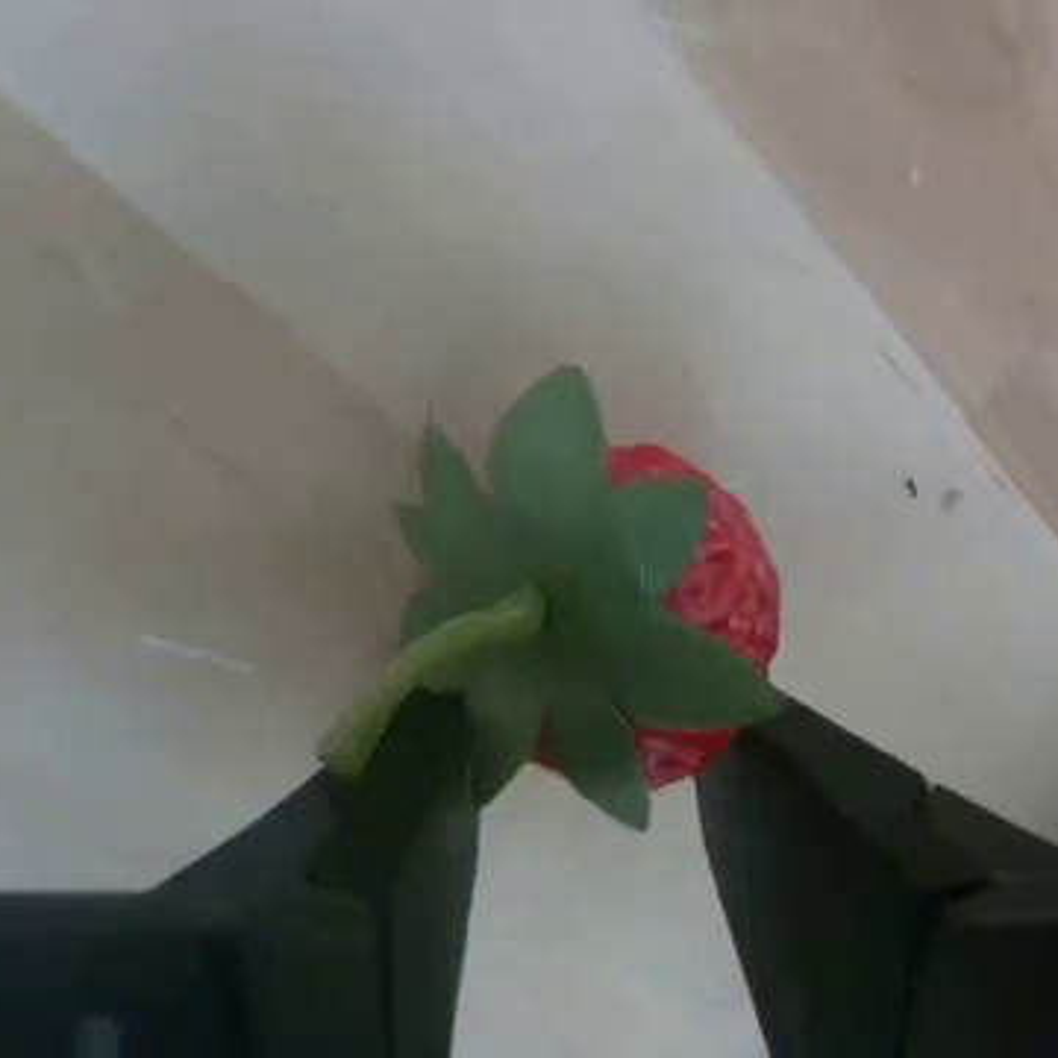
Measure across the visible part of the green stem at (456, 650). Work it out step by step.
Real size ≈ 2.3 cm
Edges: (324, 756), (536, 588)
Apparent size = √((536 − 324)² + (756 − 588)²) = 270 px
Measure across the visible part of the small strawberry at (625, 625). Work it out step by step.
Real size ≈ 3.7 cm
Edges: (415, 557), (764, 670)
Apparent size = √((764 − 415)² + (670 − 557)²) = 367 px
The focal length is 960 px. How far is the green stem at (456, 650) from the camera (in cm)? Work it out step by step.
Distance = focal length × real size / apparent size = 960 × 2.3 / 270 = 8.2 cm
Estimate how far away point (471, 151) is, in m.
0.09
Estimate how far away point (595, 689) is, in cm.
8.3
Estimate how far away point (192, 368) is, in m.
0.09
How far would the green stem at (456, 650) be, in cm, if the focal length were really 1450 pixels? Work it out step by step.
Distance = focal length × real size / apparent size = 1450 × 2.3 / 270 = 12.4 cm
